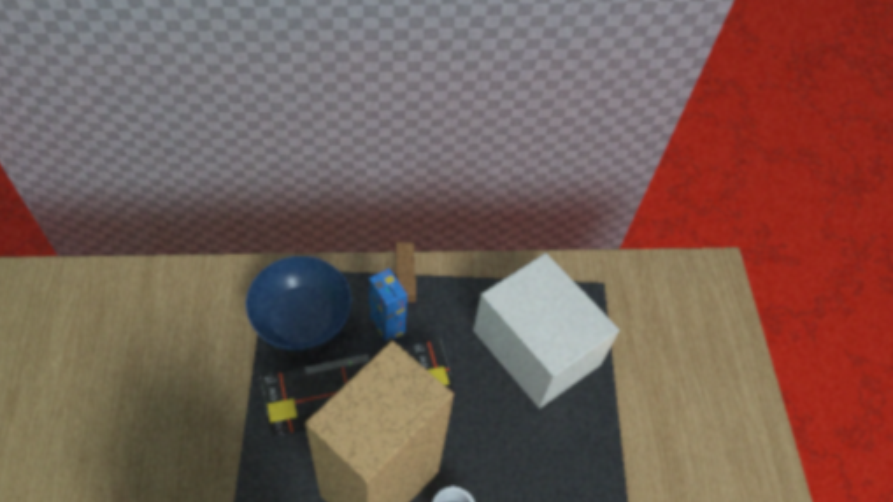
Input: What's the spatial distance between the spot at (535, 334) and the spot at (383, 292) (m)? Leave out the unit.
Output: 0.147
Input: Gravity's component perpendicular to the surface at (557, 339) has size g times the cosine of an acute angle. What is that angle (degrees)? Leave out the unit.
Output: 0
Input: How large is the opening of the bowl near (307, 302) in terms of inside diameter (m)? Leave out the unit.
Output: 0.104
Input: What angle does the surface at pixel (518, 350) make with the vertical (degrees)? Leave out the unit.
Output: 1
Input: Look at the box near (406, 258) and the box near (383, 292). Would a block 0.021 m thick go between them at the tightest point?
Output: no
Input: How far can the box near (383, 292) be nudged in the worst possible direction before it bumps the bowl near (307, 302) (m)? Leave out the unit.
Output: 0.019
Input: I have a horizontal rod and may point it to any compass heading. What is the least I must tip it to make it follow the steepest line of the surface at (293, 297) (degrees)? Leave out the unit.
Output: 1
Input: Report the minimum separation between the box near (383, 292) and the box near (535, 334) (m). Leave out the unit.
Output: 0.071
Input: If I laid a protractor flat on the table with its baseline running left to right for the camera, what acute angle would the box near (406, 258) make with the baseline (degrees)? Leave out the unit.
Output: 87
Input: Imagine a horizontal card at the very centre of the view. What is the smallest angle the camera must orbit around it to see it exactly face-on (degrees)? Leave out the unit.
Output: 33
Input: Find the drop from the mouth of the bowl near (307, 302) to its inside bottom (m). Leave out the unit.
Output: 0.029
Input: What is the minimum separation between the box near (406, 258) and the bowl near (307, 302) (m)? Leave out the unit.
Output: 0.049
